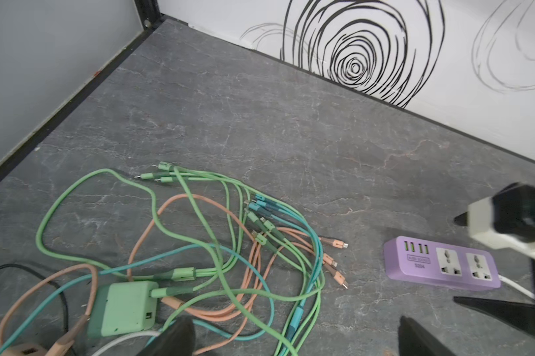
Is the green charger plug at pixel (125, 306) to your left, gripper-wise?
Yes
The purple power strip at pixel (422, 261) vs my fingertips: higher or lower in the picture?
The purple power strip at pixel (422, 261) is higher in the picture.
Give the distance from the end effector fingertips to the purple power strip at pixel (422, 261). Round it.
Approximately 0.26 meters.
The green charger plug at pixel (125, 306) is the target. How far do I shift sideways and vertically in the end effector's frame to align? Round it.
It's 0.15 meters left and 0.08 meters down in the gripper's frame.
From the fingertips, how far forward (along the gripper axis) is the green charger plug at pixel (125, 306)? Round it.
Close to 0.08 meters.
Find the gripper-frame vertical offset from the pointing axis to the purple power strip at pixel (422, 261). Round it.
You'd move 0.11 meters down.
